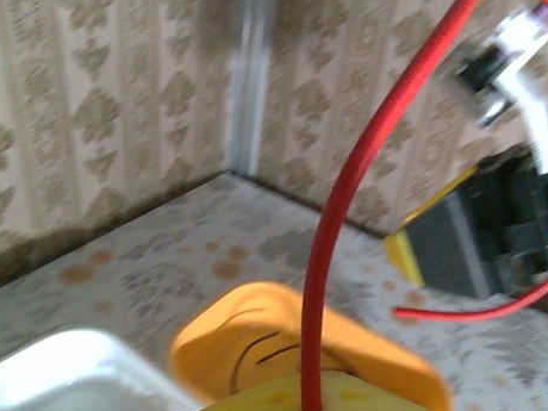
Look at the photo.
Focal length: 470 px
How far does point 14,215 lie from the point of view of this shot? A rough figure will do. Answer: 54 cm.
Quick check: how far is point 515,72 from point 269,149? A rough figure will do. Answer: 64 cm.
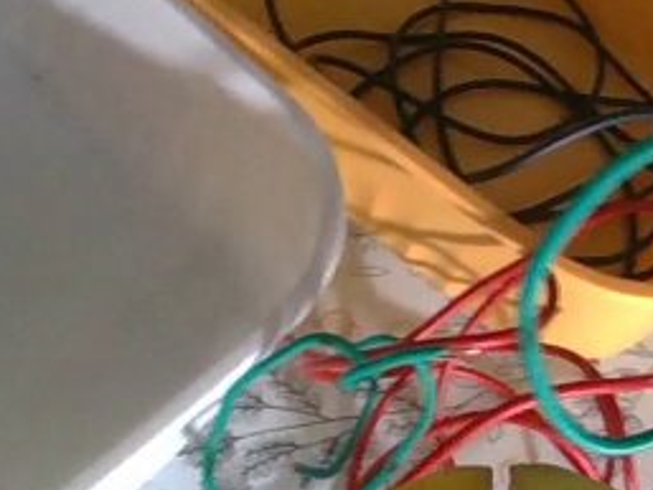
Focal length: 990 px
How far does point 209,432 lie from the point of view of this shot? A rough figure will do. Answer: 28 cm.
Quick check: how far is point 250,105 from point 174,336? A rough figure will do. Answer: 7 cm.
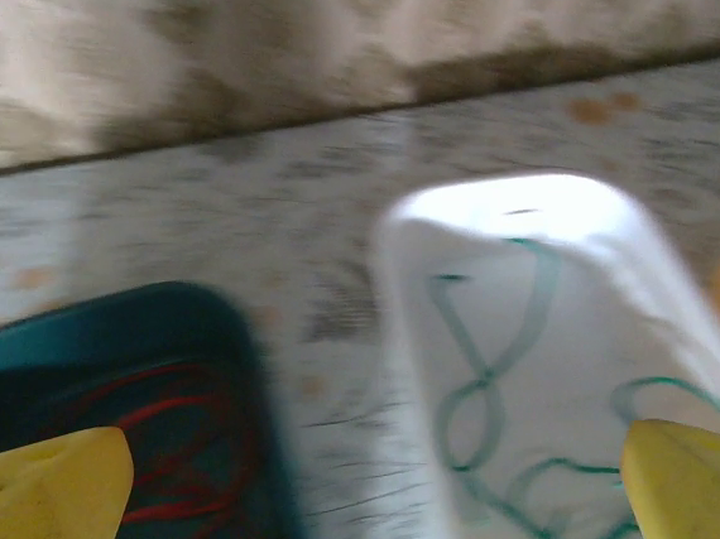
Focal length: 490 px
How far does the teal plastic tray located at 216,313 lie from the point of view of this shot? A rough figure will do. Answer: 26 cm.
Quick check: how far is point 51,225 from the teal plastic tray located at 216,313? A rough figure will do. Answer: 19 cm.
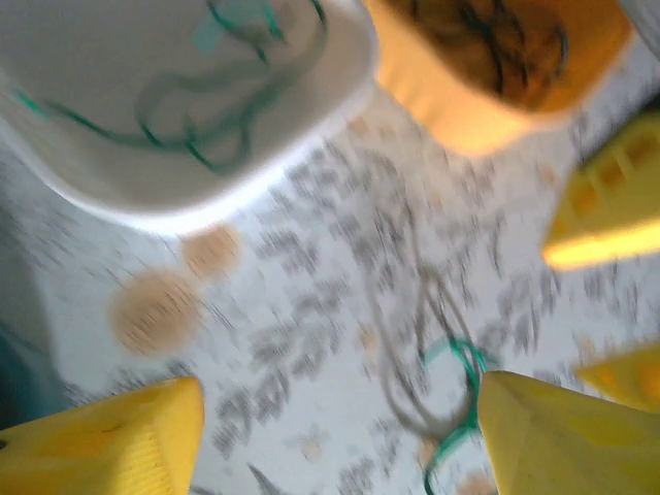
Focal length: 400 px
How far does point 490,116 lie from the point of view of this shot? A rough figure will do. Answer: 21 cm.
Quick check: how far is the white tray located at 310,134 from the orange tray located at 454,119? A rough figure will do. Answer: 10 cm.
